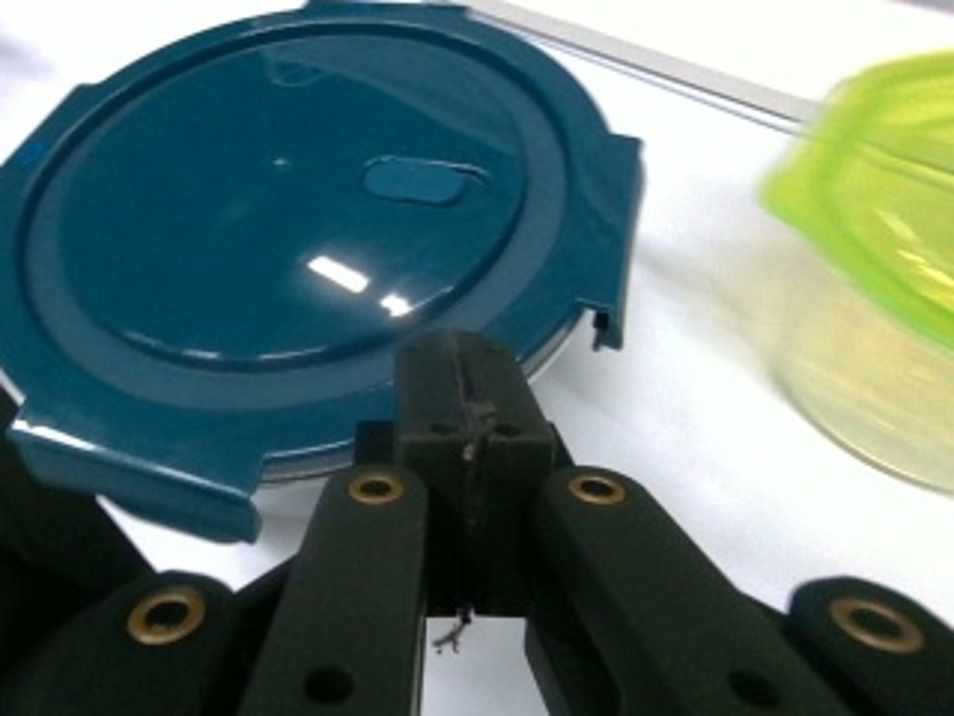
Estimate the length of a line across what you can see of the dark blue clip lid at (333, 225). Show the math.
True size ≈ 14.1 cm
Edge pixels: (19, 389), (585, 94)
Size in pixels = √((585 − 19)² + (389 − 94)²) = 638 px
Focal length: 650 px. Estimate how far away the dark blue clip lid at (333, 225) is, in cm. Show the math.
Distance from the camera = focal length × true size / size in pixels = 650 × 14.1 / 638 = 14.4 cm
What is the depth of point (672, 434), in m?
0.175
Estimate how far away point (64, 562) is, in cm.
25.3
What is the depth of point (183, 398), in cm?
10.7
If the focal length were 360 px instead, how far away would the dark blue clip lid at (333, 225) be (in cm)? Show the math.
Distance from the camera = focal length × true size / size in pixels = 360 × 14.1 / 638 = 8.0 cm
